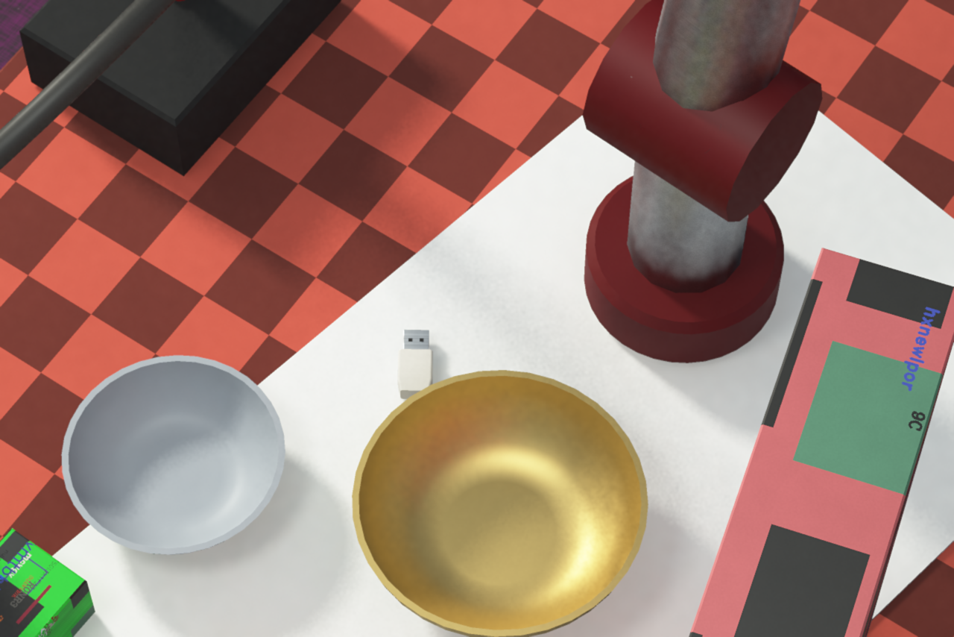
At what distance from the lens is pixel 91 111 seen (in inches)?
55.28

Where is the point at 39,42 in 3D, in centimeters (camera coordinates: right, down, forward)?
(-20.8, -13.2, 138.1)

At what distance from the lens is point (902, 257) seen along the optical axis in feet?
4.51

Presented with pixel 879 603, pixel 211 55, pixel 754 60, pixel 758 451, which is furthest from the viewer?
pixel 211 55

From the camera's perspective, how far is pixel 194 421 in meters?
1.32

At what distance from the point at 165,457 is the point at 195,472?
0.053ft

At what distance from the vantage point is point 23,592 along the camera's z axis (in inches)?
49.18

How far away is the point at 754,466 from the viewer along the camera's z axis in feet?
3.23

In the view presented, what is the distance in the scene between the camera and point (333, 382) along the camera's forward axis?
4.394 ft

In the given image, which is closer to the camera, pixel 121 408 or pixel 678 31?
pixel 678 31

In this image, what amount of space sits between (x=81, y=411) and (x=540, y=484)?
209mm

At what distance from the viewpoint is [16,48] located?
2.52 metres

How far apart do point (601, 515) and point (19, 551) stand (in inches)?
10.11

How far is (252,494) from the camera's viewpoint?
1298mm

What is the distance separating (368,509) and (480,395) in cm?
7.5

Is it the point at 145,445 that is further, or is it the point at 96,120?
the point at 96,120

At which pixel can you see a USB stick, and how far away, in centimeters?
[414, 363], 133.3 centimeters

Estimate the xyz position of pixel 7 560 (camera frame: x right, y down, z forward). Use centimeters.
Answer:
(-20.4, 10.5, 125.7)
